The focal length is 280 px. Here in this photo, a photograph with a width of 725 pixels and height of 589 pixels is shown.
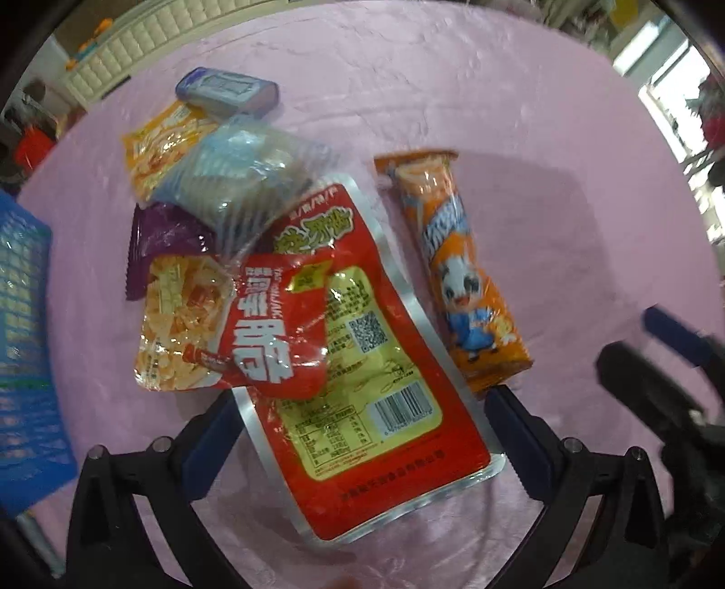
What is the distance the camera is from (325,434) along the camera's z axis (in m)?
0.082

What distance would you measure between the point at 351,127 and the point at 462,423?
4.91 inches

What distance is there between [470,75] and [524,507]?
0.717 ft

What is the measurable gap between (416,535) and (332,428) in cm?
5.9

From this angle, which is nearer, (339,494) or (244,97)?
(339,494)

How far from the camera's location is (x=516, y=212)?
9.7 cm

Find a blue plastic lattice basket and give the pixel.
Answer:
[23, 344]

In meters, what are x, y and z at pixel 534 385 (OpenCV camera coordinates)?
(0.064, 0.031, 0.089)

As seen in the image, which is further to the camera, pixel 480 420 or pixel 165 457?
pixel 480 420

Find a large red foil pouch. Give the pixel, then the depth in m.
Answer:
[376,407], 0.084 m

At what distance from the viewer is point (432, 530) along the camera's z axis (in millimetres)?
80

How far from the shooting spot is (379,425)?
8.3 centimetres

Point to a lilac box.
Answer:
(227, 90)

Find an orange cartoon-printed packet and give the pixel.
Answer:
(458, 276)

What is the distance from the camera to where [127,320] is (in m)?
0.085

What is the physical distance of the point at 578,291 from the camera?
0.094 metres

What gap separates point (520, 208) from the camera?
0.318 ft

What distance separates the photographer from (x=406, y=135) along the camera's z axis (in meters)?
0.101

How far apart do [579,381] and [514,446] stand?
0.159 ft

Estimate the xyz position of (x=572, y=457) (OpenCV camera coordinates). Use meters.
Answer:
(0.054, 0.040, 0.050)

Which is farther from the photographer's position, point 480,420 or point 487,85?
point 487,85
